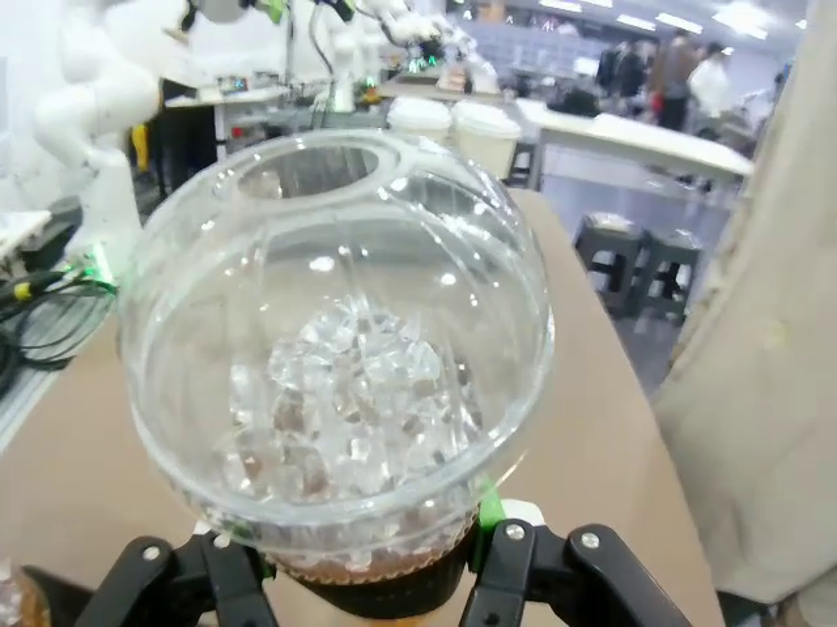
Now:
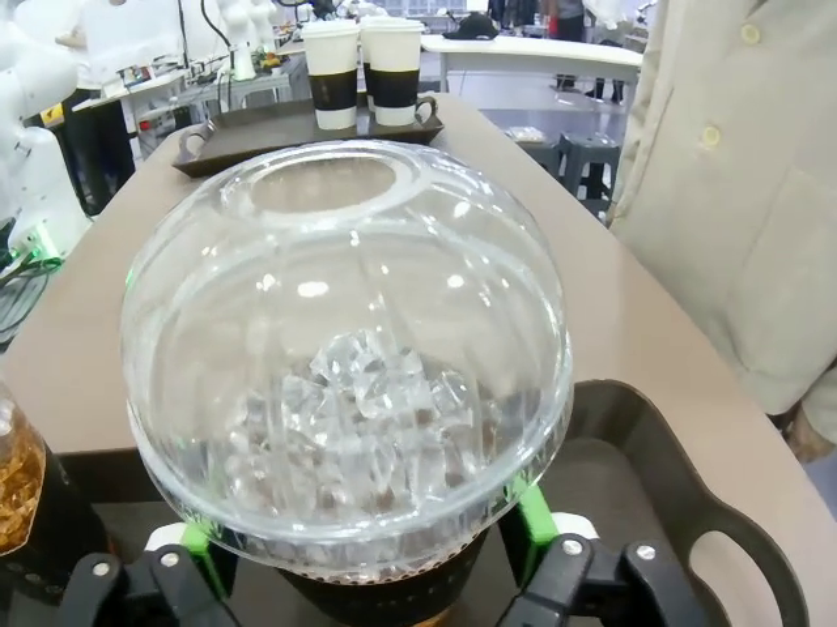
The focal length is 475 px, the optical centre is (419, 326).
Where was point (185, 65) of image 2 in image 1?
[284, 83]
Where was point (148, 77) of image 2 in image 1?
[246, 88]
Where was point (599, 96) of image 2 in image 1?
[690, 182]
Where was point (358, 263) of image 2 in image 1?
moved
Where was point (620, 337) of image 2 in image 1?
hidden
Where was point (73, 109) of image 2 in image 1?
[167, 104]
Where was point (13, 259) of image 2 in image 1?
[67, 271]
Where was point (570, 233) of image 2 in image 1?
[617, 427]
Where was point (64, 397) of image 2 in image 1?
[79, 497]
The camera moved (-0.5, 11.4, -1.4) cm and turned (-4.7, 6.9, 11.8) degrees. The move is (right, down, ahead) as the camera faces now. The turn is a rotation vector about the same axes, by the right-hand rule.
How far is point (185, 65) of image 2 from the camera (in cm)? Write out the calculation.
In image 1: (284, 83)
Lens distortion: too large to triangulate
Depth ≈ 207.1 cm
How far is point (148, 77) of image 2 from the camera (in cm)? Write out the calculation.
In image 1: (246, 88)
Lens distortion: too large to triangulate
Depth ≈ 189.1 cm
